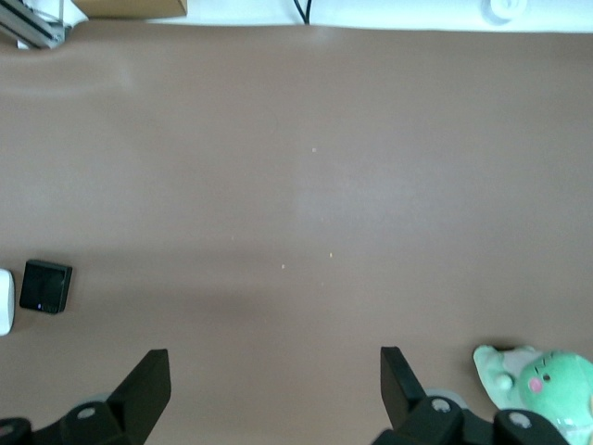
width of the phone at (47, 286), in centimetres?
7.7

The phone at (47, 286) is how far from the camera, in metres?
0.600

